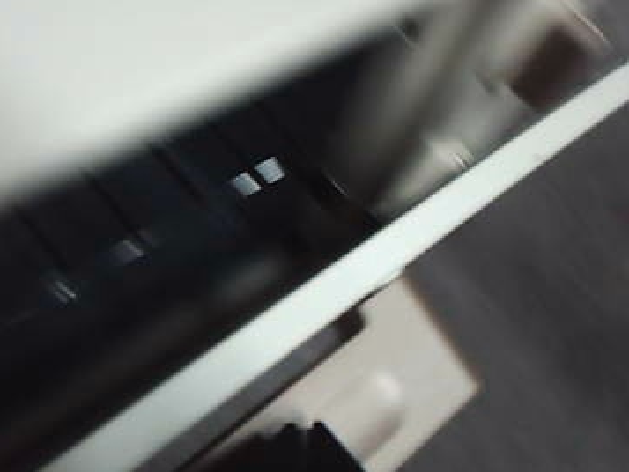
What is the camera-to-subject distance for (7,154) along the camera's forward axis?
0.117m

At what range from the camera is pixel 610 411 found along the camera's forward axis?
36.5 centimetres

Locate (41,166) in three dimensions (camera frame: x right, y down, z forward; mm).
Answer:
(-40, -10, 117)

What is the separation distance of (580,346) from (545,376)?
0.090 feet

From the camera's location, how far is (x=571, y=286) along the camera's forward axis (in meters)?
0.400

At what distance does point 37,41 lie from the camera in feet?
0.426

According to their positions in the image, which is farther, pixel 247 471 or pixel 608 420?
pixel 608 420

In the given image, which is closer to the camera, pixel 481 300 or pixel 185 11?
pixel 185 11

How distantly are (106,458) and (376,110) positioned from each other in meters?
0.128

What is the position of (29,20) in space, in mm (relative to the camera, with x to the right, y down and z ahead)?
(-47, -35, 132)

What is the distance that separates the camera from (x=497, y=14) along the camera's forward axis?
0.658 feet

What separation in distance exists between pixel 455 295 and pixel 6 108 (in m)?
0.286

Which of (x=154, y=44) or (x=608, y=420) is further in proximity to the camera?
(x=608, y=420)

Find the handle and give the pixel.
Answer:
[409, 390]

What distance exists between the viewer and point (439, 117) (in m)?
0.243

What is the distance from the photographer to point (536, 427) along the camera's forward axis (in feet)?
1.153

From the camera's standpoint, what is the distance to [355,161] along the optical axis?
26.9 cm

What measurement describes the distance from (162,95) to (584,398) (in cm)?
29.4
